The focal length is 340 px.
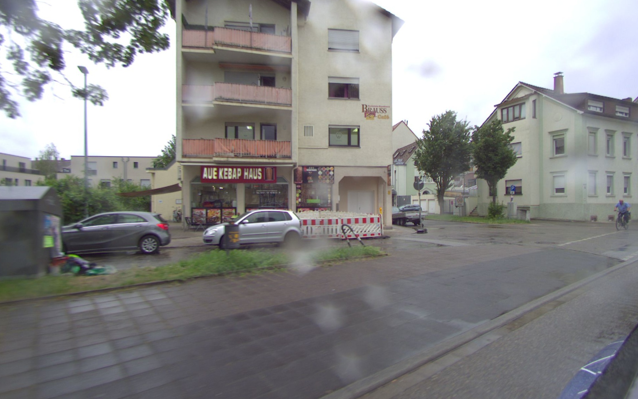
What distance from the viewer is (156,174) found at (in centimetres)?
2698

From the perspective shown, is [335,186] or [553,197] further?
[553,197]

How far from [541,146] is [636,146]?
8640 mm

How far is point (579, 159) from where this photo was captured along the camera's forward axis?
2899cm

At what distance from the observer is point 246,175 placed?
767 inches

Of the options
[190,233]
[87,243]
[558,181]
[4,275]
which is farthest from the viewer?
[558,181]

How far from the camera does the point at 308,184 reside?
948 inches

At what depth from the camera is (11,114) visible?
20.8 feet

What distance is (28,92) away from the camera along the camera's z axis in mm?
6067

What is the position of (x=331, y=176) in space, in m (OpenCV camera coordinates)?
(0.71, -1.29, 20.21)

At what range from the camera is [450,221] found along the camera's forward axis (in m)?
27.8

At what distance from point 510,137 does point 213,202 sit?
93.6 ft

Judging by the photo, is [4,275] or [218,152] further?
[218,152]

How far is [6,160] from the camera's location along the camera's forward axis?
5650 cm

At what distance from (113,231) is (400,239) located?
1097 cm

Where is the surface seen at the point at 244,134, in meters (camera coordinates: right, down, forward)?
(-4.28, -3.58, 19.65)

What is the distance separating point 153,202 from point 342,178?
51.0 feet

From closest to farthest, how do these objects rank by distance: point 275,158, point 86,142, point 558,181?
point 86,142, point 275,158, point 558,181

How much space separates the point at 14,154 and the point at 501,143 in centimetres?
7351

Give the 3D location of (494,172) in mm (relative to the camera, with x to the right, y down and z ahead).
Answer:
(14600, -2201, 28601)

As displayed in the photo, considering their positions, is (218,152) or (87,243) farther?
(218,152)

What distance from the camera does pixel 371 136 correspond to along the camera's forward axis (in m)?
20.6

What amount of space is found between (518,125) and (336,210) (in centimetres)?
2290
